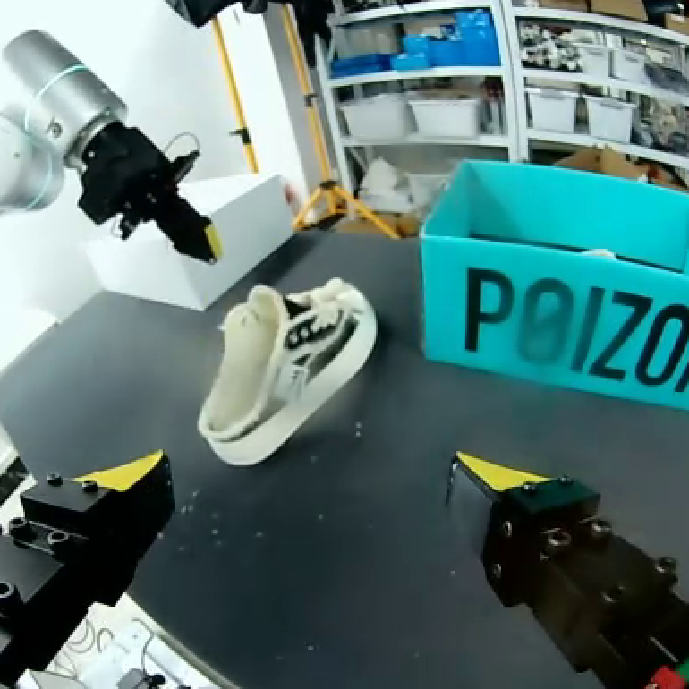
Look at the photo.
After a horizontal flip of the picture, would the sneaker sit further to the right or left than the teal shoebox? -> right
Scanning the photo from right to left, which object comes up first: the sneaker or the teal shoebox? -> the teal shoebox
